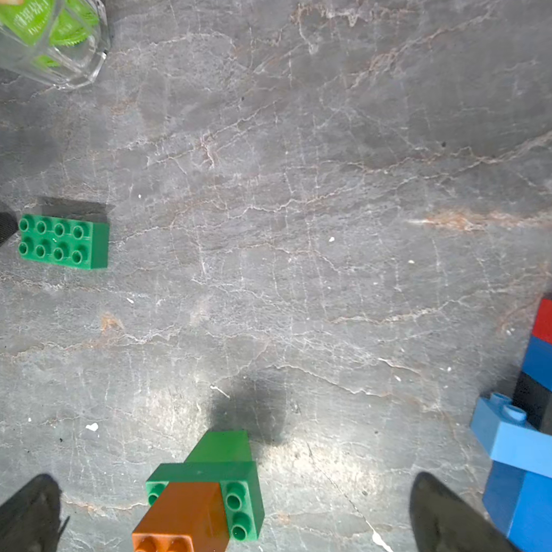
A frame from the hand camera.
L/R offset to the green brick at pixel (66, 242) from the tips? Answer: 12.4 cm to the left
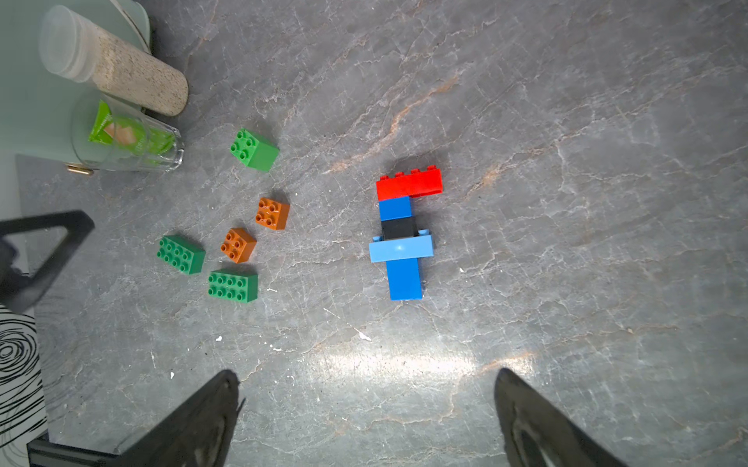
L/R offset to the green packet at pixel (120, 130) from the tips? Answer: 29.4 cm to the left
